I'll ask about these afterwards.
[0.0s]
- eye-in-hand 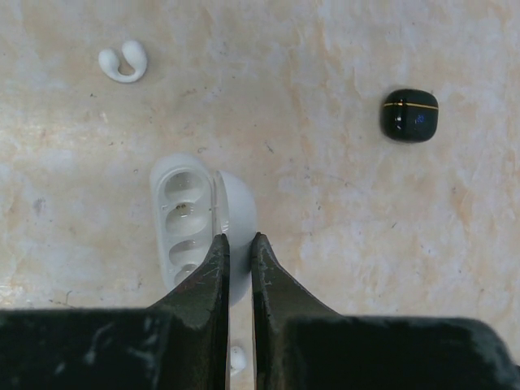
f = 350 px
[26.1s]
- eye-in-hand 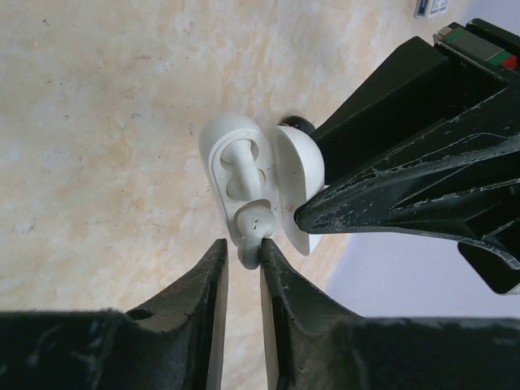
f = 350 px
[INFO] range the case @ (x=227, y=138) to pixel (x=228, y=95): 19 centimeters
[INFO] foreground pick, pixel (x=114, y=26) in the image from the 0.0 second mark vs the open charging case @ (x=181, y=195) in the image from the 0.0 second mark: The open charging case @ (x=181, y=195) in the image from the 0.0 second mark
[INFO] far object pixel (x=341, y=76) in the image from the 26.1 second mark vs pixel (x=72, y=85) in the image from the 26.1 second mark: Pixel (x=341, y=76) in the image from the 26.1 second mark
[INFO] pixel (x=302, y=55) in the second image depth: 35 centimeters
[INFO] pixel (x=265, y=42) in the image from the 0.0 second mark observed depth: 26 centimeters
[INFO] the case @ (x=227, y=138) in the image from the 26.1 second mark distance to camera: 12 centimeters
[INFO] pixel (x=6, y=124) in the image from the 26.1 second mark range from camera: 19 centimeters
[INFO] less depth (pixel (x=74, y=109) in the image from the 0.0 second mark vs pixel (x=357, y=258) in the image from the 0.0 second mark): Pixel (x=74, y=109) in the image from the 0.0 second mark
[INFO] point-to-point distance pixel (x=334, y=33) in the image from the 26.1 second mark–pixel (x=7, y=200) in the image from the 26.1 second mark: 33 centimeters
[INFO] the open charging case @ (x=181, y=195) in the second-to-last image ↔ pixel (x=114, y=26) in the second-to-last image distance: 14 centimeters
